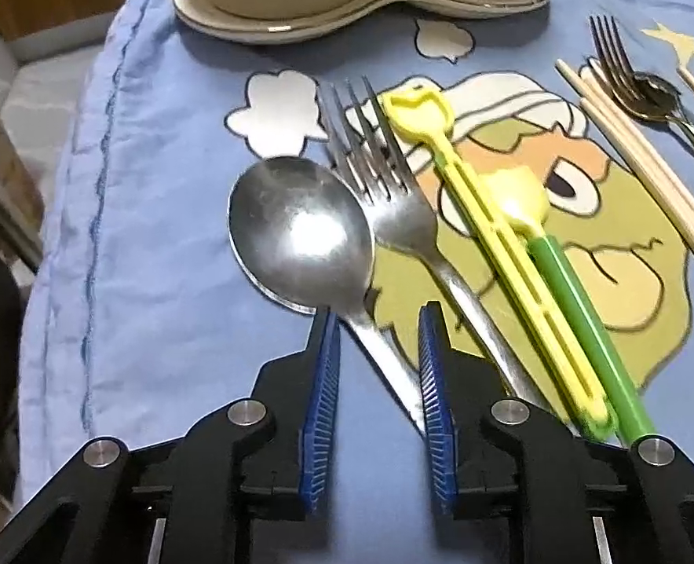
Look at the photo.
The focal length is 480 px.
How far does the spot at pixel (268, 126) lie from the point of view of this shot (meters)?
0.169 m
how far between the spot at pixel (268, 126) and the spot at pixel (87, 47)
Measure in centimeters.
114.2 cm
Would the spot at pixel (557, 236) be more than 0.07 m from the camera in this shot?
yep
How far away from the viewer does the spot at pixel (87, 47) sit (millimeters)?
979 mm
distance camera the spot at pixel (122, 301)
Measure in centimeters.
13.2 cm
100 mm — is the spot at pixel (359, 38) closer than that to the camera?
nope
